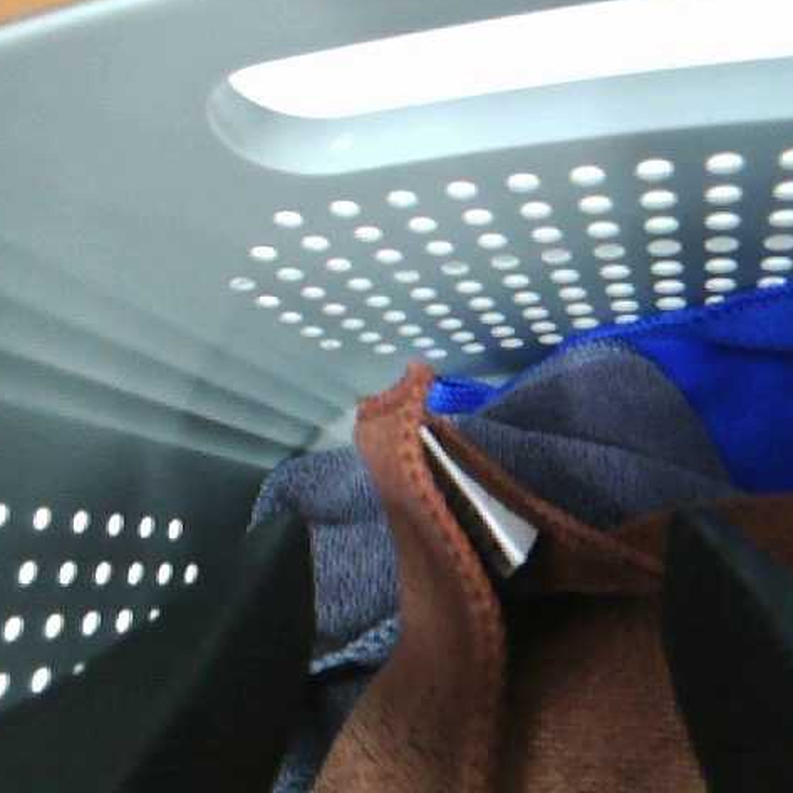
Query: From the camera's view, to reach the grey perforated basket at pixel <121, 240>, which way must the towel at pixel <440, 661> travel horizontally?
Result: left
Query: Assuming the fingertips can cover 5.4 centimetres in a straight line, is the grey-blue cloth at pixel <597, 431> too far for them to reach? Yes or no?
Result: yes
Query: Seen from the wrist camera, is moving the grey perforated basket at pixel <121, 240> toward the small white tag a move to the right or to the left?
Result: right
